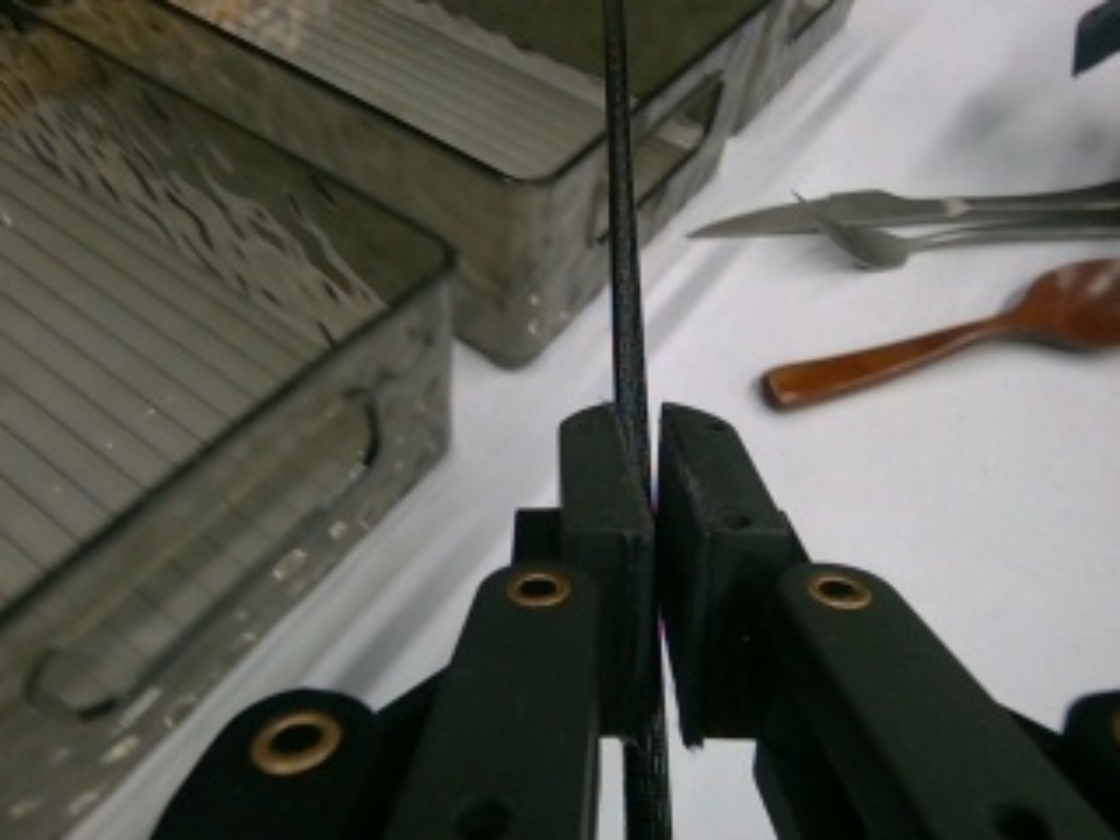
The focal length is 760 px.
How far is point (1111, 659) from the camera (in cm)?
22.1
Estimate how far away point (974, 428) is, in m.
0.264
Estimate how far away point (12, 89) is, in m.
0.262
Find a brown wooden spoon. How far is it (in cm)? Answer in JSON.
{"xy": [1097, 306], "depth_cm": 28.4}
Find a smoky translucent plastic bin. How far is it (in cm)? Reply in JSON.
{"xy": [145, 316], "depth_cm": 25.3}
